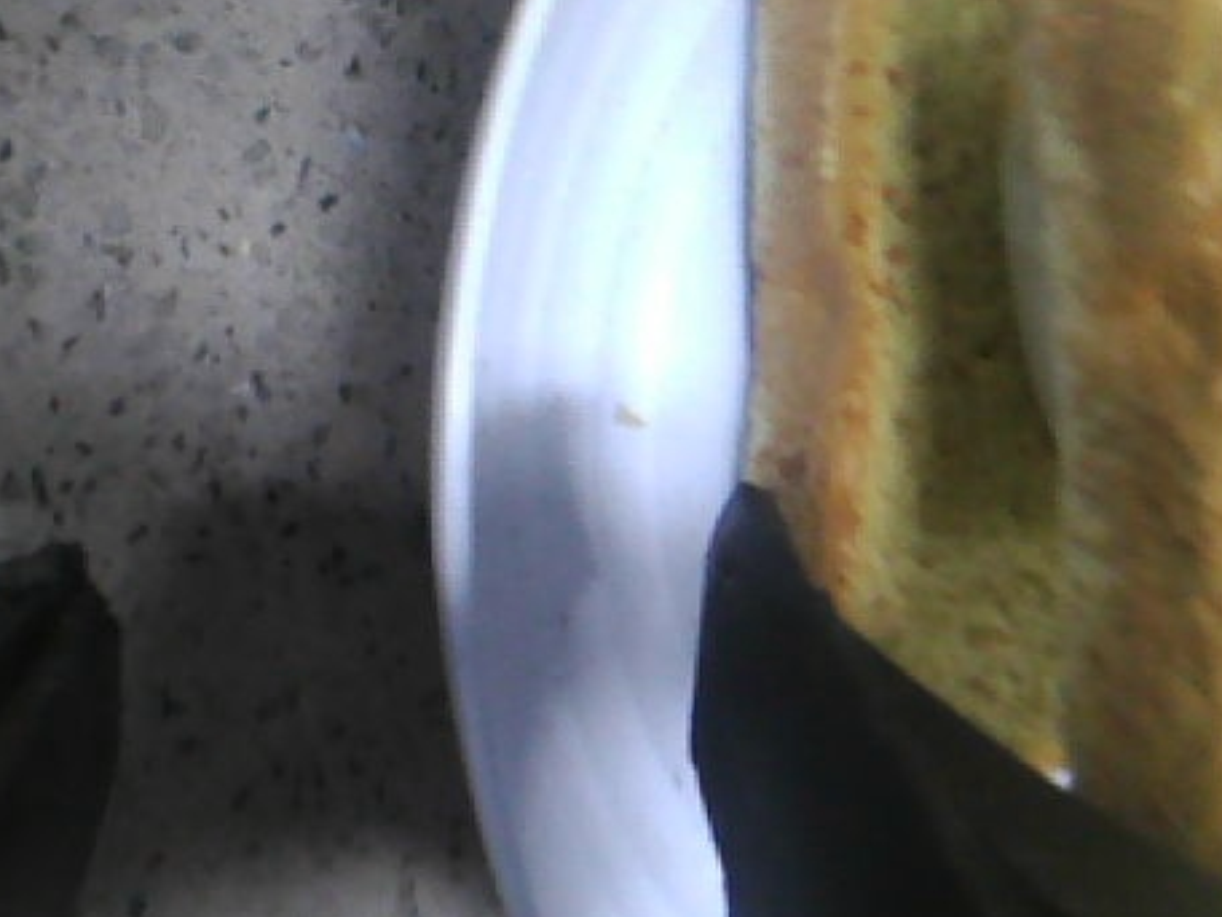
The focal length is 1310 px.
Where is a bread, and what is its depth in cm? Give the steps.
Pixel: (901, 446)
Endpoints: (755, 281), (1007, 270)
Size in pixels = √((1007 - 755)² + (281 - 270)²) = 252 px
Actual size ≈ 2.9 cm
Depth = focal length × actual size / size in pixels = 1310 × 2.9 / 252 = 15.1 cm
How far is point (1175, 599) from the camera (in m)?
0.111
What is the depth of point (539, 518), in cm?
14.7
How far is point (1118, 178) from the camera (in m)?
0.114
